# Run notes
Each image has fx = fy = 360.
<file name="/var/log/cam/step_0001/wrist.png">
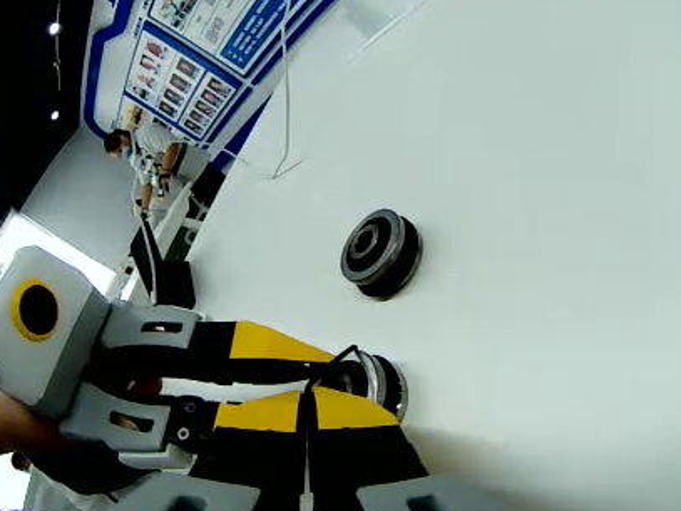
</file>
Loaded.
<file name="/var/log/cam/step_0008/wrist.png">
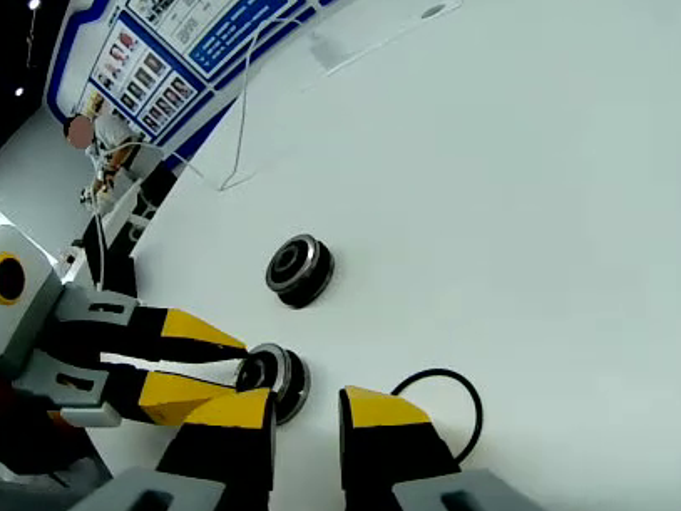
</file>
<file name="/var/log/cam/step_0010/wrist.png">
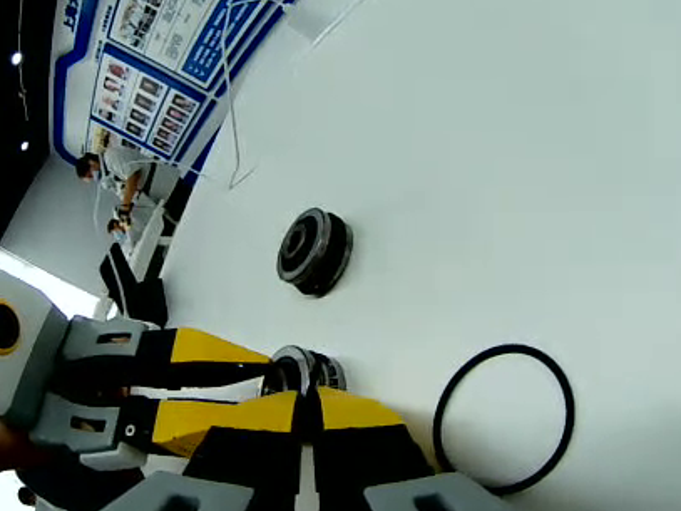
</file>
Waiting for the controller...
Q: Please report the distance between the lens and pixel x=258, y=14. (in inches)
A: about 75.1 in
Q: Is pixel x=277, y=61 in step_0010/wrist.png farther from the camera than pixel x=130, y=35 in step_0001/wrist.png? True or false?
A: false
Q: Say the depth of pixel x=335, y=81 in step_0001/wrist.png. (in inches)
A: about 18.8 in
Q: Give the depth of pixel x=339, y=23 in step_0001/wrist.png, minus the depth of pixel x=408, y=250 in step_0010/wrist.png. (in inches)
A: 23.7 in
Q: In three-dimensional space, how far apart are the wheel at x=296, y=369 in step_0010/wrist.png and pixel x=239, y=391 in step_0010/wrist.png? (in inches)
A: about 3.7 in
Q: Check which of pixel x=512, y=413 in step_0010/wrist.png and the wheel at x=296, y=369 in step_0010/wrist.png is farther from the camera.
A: the wheel at x=296, y=369 in step_0010/wrist.png
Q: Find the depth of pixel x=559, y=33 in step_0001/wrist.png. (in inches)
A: about 5.9 in
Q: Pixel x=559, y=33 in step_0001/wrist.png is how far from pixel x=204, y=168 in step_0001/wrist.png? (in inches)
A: about 94.8 in
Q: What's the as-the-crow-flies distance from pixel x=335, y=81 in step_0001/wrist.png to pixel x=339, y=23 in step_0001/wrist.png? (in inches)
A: about 16.4 in
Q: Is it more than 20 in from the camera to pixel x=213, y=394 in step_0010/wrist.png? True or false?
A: false
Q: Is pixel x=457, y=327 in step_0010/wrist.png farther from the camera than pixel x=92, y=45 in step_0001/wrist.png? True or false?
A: false
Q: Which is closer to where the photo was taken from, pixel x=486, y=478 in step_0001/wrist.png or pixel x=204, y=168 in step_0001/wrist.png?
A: pixel x=486, y=478 in step_0001/wrist.png
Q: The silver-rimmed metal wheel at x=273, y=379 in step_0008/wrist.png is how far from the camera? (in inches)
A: about 6.3 in
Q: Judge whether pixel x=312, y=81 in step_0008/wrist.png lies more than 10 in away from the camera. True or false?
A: true
